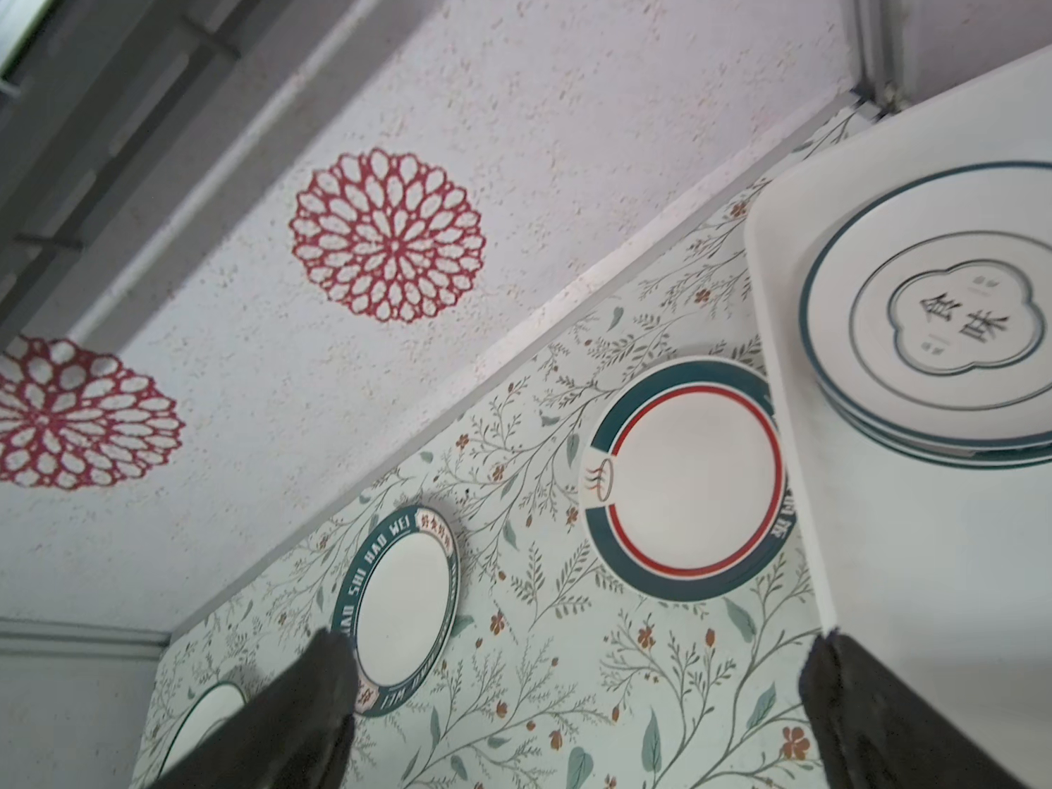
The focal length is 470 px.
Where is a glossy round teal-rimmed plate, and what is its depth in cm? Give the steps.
Pixel: (687, 499)
Edges: (657, 366), (706, 599)
Apparent span = √((706 − 657)² + (599 − 366)²) = 238 px
Actual span ≈ 18.3 cm
Depth = focal length × actual span ÷ apparent span = 470 × 18.3 ÷ 238 = 36.1 cm
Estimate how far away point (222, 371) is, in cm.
48.7
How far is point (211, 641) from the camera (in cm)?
65.0
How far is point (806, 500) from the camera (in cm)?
25.7
